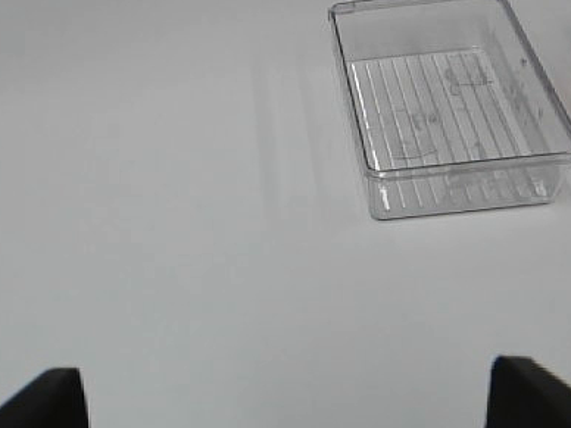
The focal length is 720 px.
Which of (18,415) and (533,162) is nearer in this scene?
(18,415)

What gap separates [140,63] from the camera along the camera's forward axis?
598 millimetres

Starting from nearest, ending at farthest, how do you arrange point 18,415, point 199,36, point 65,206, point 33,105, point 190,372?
point 18,415 < point 190,372 < point 65,206 < point 33,105 < point 199,36

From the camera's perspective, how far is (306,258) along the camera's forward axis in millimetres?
456

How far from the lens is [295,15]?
635mm

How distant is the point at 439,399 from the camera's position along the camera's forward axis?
1.271ft

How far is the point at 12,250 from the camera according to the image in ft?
1.54

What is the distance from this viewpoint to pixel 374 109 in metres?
0.55

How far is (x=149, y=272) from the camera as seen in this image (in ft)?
1.49

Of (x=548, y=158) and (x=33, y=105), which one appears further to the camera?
(x=33, y=105)

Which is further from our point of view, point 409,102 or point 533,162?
point 409,102

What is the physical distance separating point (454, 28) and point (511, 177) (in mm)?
177

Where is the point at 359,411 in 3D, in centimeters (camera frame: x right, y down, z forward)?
(3.9, 10.5, 38.5)

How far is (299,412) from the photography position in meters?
0.39

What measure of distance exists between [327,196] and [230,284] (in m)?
0.10

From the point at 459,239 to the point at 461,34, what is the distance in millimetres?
204

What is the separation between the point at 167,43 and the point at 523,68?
288 mm

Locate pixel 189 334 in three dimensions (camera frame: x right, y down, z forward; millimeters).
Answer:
(-56, 70, 421)

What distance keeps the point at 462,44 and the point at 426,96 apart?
0.07 meters

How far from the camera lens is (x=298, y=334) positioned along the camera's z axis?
418 millimetres

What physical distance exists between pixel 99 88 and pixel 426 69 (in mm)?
260

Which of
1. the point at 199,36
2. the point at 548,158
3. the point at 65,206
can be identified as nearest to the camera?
the point at 548,158

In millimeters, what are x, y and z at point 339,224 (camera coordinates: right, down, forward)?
(35, 7, 473)
